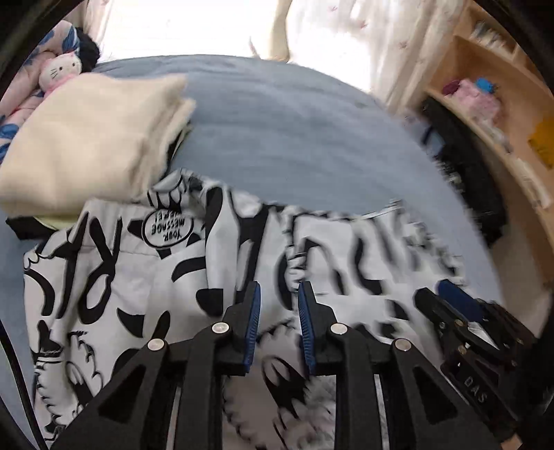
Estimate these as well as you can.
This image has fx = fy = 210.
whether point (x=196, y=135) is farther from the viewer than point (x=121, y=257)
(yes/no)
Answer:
yes
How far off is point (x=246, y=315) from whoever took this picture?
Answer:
0.084 m or so.
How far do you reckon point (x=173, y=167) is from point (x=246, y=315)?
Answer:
Close to 0.261 m.
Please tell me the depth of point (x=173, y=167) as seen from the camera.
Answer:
About 0.268 m.
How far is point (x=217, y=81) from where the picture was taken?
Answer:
The camera is 0.461 m from point (x=217, y=81).
